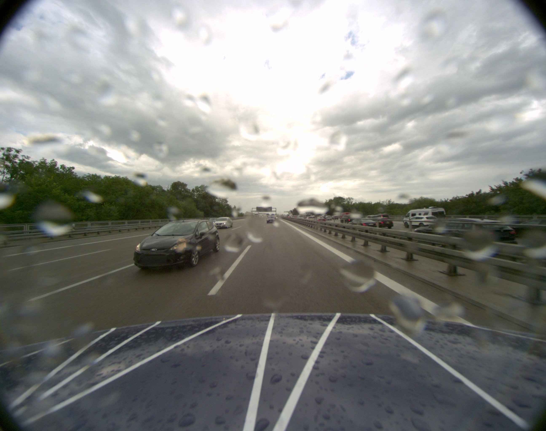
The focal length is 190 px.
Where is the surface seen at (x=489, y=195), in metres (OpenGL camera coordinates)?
(47.12, 4.74, -41.86)

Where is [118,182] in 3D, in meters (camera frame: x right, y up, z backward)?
(-26.56, 6.00, -32.62)

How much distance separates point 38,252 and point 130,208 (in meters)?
31.4

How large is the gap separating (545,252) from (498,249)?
3803 millimetres

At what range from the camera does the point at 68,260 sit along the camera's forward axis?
7.94m

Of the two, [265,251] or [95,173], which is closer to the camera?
[265,251]

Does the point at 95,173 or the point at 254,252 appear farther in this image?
the point at 95,173

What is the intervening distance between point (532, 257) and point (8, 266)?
72.2 feet

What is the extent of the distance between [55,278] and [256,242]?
26.3ft

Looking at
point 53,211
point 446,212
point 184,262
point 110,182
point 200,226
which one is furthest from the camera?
point 110,182

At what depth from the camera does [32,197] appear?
63.1ft

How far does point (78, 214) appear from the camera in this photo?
20.9 m

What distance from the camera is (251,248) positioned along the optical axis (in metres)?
9.61

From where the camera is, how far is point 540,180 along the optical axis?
29.4m

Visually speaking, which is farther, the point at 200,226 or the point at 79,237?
the point at 79,237

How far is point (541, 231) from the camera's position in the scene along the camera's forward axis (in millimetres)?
3797

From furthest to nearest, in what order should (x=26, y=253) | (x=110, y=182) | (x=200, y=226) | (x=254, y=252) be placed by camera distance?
(x=110, y=182)
(x=26, y=253)
(x=254, y=252)
(x=200, y=226)

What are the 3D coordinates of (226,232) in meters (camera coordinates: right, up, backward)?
(-4.79, -1.49, -19.31)

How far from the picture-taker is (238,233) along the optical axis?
1828 cm

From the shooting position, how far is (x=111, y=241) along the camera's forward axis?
1463 cm

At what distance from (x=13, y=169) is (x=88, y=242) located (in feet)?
56.3

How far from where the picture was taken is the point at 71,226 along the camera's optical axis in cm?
1970

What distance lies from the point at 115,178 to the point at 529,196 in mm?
64579
